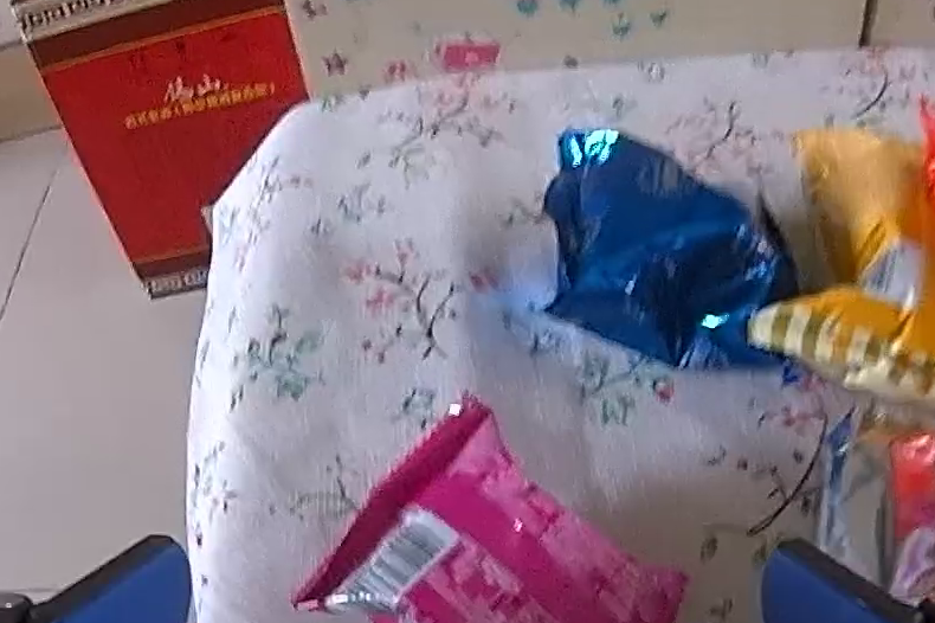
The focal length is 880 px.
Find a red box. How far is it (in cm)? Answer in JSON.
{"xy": [158, 100], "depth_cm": 57.5}
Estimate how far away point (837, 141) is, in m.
0.283
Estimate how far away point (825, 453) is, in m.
0.217
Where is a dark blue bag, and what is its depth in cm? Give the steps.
Position in the image: (655, 254)
Endpoints: (552, 226), (798, 285)
Span in the image = √((798 − 552)² + (285 − 226)²) = 253 px
Real span ≈ 7.2 cm
Depth = focal length × real span / span in the image = 880 × 7.2 / 253 = 25.0 cm
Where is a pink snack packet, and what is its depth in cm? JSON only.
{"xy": [501, 609], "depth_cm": 18.9}
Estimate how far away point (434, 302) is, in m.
0.291
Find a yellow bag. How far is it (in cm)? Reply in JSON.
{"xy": [879, 277], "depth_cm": 21.4}
